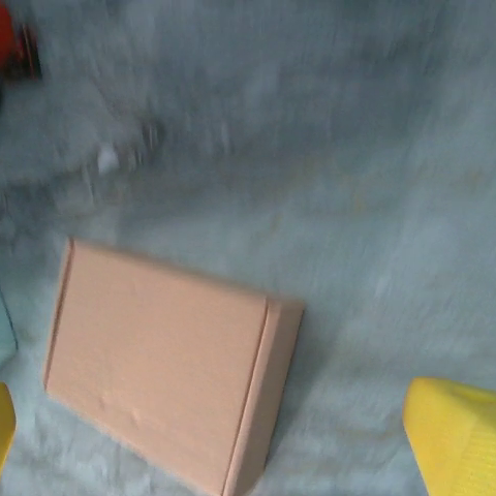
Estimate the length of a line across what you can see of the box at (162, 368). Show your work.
Real size ≈ 10.5 cm
Opposite edges: (140, 455), (187, 272)
Apparent size = sqrt((187 - 140)^2 + (455 - 272)^2) = 189 px
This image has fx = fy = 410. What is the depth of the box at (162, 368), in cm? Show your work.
Distance = focal length * real size / apparent size = 410 * 10.5 / 189 = 22.8 cm
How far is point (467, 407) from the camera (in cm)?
7.4
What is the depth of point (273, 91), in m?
0.245
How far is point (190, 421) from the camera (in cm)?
20.7
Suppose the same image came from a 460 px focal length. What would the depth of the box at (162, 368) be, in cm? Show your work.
Distance = focal length * real size / apparent size = 460 * 10.5 / 189 = 25.6 cm
